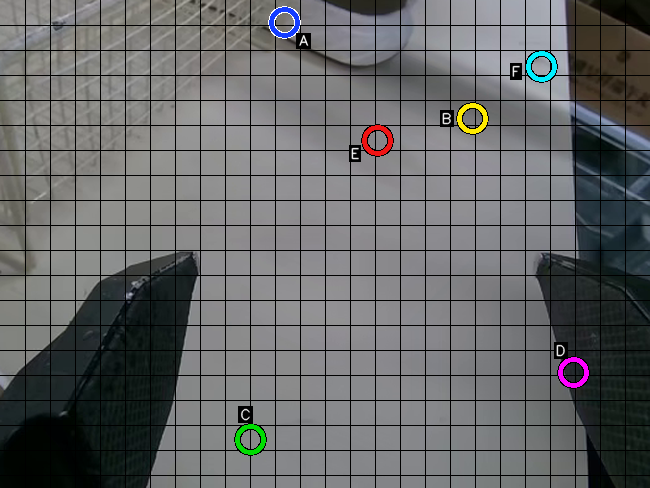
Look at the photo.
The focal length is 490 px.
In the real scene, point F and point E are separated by 27cm, point to point.
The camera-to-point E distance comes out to 35cm.
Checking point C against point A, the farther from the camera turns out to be point A.
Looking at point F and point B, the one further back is point F.
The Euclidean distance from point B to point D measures 35cm.
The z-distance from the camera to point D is 9cm.
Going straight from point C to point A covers 30cm.
